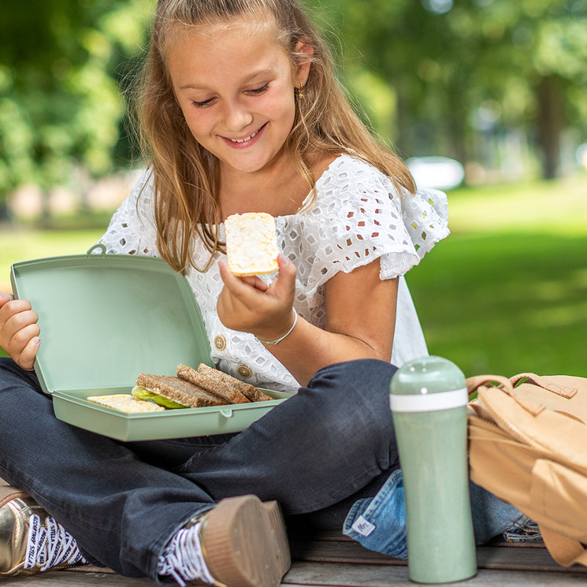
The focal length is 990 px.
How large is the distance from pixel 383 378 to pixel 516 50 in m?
24.0

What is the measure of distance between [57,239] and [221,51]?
75.1 feet

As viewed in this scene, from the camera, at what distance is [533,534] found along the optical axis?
2301mm

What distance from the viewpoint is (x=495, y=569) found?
209 cm

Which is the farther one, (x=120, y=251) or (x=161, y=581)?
(x=120, y=251)

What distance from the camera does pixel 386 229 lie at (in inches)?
97.1

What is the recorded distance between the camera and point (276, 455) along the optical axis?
7.23ft

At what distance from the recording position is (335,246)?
8.16 feet

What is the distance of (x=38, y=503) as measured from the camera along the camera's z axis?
2.35 m

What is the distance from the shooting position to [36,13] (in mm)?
10469

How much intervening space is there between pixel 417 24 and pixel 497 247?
32.4 feet

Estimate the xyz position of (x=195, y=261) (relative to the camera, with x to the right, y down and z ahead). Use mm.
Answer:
(-286, -94, 2882)

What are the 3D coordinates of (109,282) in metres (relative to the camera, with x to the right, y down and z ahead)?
(-0.52, -0.03, 2.81)

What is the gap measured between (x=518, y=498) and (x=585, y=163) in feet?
179

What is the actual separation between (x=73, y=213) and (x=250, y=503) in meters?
41.9

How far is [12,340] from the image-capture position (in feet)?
8.30

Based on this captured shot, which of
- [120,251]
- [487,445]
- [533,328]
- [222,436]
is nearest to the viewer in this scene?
[487,445]

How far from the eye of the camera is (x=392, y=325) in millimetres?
2508

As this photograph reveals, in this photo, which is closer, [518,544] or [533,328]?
[518,544]

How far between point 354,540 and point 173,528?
1.78 feet

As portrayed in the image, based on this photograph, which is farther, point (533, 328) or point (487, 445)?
point (533, 328)

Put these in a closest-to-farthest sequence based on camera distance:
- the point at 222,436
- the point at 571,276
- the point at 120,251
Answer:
the point at 222,436, the point at 120,251, the point at 571,276

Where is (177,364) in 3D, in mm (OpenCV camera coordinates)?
(-324, 198, 2777)
